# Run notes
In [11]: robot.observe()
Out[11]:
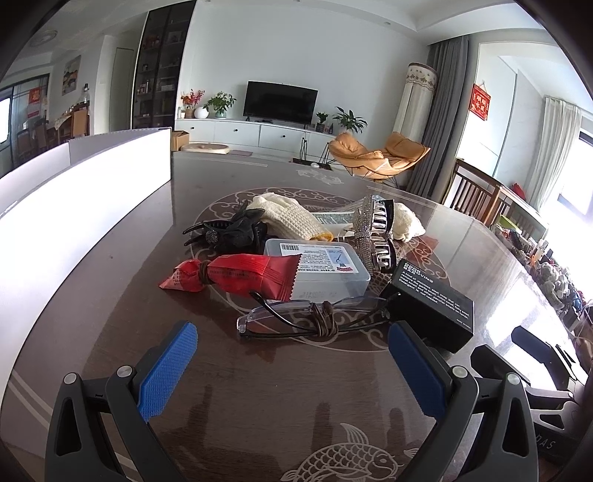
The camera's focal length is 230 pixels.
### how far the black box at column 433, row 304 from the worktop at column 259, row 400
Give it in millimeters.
165

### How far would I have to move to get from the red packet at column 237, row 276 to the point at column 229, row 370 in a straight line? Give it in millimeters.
66

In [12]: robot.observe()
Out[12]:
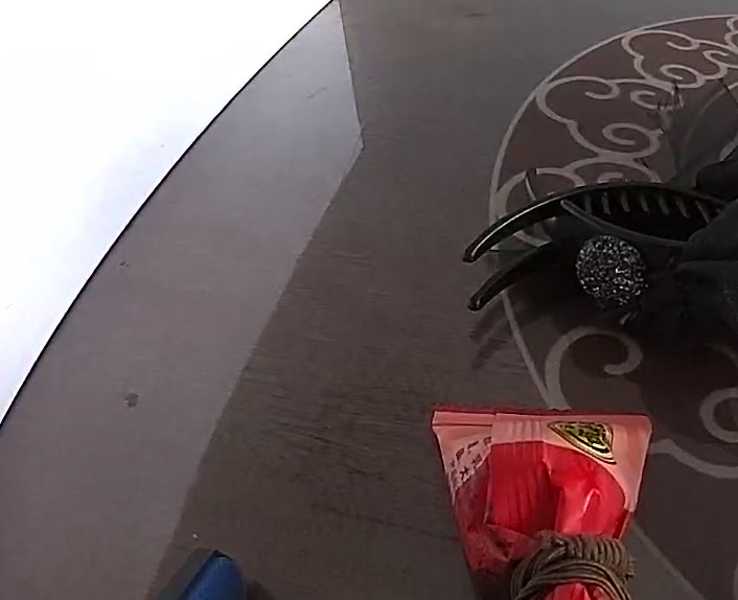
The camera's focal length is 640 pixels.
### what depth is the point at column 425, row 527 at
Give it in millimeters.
111

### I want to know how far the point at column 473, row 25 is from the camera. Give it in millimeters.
243

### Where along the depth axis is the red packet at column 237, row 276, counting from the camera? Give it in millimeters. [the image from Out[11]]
154

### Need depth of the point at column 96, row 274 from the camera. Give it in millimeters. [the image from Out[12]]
179

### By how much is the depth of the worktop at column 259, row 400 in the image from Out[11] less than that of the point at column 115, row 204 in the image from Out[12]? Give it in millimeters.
63

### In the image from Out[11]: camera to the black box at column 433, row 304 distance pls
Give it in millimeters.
174

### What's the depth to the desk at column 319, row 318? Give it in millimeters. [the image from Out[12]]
150

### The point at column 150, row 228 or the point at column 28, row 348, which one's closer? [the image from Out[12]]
point at column 28, row 348

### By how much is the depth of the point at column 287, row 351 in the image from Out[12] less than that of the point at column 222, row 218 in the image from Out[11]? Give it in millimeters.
145

